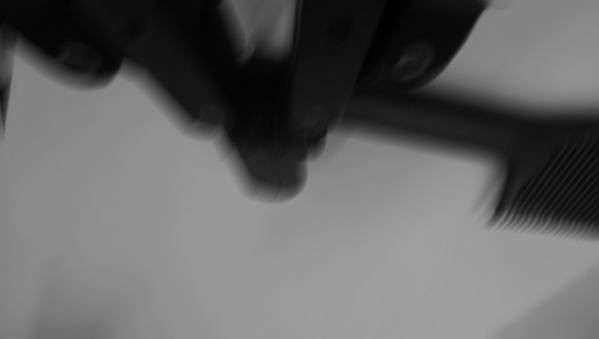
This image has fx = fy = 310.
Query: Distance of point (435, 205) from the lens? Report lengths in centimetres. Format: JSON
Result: {"value_cm": 13}
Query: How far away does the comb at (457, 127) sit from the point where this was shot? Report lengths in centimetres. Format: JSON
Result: {"value_cm": 10}
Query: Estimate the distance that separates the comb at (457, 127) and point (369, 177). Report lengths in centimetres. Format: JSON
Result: {"value_cm": 4}
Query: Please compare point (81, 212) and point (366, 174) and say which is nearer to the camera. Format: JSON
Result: {"value": "point (366, 174)"}
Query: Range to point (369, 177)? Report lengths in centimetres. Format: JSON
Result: {"value_cm": 13}
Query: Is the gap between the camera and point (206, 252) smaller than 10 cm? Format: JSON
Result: {"value": false}
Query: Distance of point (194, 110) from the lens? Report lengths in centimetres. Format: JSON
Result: {"value_cm": 7}
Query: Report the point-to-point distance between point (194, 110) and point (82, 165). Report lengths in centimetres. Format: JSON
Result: {"value_cm": 10}
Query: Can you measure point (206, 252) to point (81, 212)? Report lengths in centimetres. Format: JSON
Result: {"value_cm": 6}
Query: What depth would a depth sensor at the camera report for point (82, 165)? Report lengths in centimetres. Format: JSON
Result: {"value_cm": 14}
